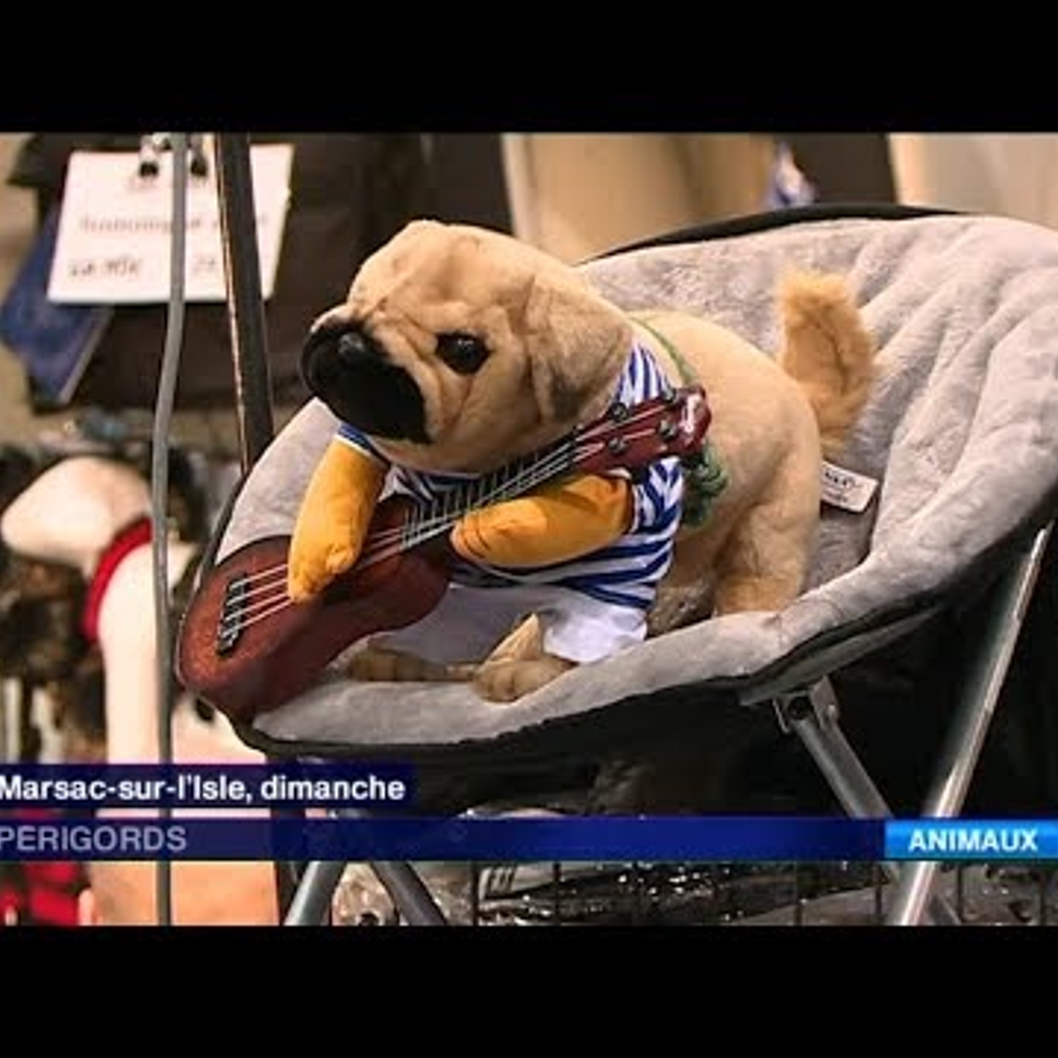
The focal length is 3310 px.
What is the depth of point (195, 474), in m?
2.037
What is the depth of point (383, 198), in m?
1.934
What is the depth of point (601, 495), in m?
1.735
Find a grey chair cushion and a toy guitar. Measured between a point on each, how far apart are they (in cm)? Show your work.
Grey chair cushion: pixel (918, 436), depth ≈ 183.3 cm
Toy guitar: pixel (392, 565), depth ≈ 178.1 cm
Offset in the image plane ≈ 29.9 cm
Depth offset = 183.3 - 178.1 = 5.2 cm
Total distance = √(offset in the image plane² + depth offset²) = √(29.9² + 5.2²) = 30.3 cm
